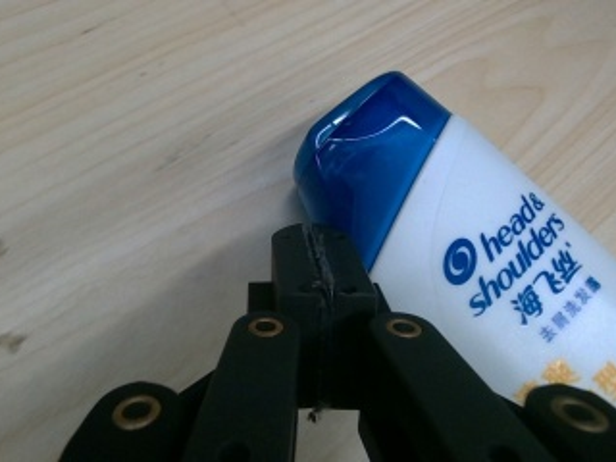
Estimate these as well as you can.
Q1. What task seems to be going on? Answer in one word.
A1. Grasping

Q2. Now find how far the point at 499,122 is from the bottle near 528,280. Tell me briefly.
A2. The bottle near 528,280 and the point at 499,122 sit about 6.8 cm from each other.

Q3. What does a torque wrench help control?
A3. How tightly a bolt is turned

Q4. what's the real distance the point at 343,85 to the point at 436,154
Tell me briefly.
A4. The distance of the point at 343,85 from the point at 436,154 is about 5.2 cm.

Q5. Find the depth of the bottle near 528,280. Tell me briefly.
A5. The z-distance from the camera to the bottle near 528,280 is 11.2 cm.

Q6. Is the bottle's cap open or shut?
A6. The bottle's cap is shut.

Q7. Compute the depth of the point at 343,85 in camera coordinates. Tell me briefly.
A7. The point at 343,85 sits 15.0 cm from the camera.

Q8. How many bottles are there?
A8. There is one bottle.

